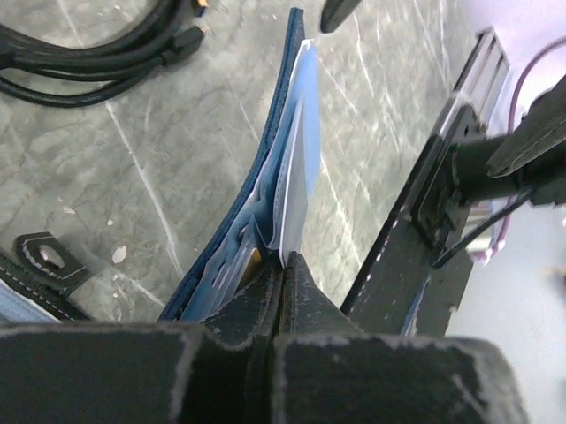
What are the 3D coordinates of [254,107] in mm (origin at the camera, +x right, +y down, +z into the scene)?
(-18, -66, 243)

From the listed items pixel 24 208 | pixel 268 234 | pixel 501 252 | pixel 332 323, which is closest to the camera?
pixel 332 323

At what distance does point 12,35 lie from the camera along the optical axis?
15.9cm

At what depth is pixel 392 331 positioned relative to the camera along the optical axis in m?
0.30

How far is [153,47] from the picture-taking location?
0.19 meters

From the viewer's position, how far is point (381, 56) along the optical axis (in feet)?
1.13

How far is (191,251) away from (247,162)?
6.4 cm

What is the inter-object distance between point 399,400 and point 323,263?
234mm

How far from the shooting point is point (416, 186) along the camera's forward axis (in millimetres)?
347

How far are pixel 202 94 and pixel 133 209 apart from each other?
0.08m

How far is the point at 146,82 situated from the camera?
0.20 meters

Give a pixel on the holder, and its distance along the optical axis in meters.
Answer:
(289,132), 0.120 meters

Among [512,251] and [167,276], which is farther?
[512,251]

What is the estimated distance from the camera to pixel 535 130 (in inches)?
4.71

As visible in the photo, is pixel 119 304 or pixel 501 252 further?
pixel 501 252

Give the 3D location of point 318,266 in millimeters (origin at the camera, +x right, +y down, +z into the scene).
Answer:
(25, 37, 259)

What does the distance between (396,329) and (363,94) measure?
195 mm

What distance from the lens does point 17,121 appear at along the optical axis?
16.3 centimetres
